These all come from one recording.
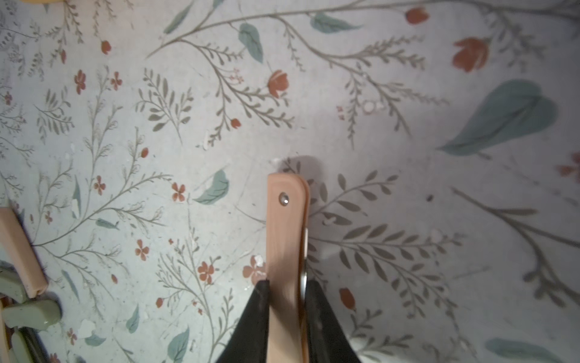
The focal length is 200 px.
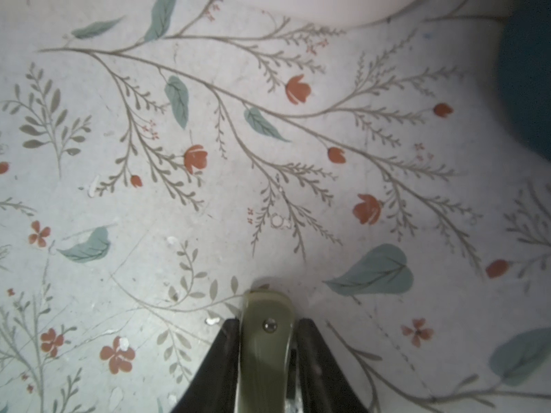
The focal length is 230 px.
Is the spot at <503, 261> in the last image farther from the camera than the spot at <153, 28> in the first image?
no

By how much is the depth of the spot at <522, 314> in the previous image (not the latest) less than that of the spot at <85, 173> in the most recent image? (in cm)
3.5 centimeters

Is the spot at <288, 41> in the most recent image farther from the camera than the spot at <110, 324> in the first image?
no

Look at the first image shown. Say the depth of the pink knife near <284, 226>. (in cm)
9.1 centimeters

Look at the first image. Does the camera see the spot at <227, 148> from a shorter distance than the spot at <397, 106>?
no

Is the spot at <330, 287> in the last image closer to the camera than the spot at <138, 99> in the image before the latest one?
yes

